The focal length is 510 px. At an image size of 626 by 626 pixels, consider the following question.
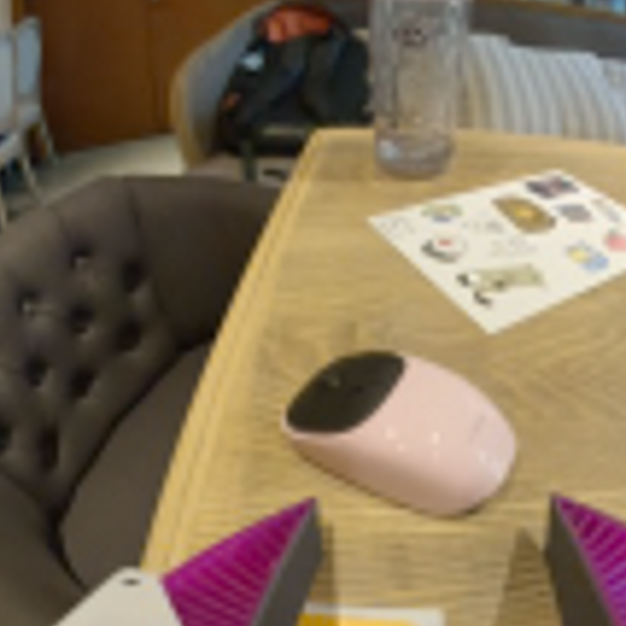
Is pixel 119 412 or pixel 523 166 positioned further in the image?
pixel 119 412

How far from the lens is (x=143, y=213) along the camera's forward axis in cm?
64.5

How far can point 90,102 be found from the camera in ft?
9.82

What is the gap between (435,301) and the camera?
1.022 ft

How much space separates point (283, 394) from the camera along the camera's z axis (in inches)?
10.48

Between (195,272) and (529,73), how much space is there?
967 mm

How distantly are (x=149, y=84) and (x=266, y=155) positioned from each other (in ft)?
7.67

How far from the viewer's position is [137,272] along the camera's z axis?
25.73 inches

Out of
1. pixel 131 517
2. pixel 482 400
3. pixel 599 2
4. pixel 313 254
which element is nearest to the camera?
pixel 482 400

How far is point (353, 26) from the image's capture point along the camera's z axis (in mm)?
1376

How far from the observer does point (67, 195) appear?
23.96 inches

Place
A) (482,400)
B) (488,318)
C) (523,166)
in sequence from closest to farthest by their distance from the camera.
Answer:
(482,400) < (488,318) < (523,166)

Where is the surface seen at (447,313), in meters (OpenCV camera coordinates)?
(0.081, 0.000, 0.302)

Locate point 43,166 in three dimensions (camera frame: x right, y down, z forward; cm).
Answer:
(-192.3, -97.3, 307.5)

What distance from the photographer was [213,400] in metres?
0.27

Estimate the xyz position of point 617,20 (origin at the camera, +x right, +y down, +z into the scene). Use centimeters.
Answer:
(87.1, -90.8, 116.1)

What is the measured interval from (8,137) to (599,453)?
2791 millimetres

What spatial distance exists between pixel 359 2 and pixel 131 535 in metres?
1.50

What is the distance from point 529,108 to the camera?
1048 millimetres

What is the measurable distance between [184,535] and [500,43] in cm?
139.4

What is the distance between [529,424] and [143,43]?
331.2 centimetres

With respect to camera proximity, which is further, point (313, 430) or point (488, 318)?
point (488, 318)

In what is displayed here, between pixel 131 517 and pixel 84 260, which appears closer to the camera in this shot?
pixel 131 517
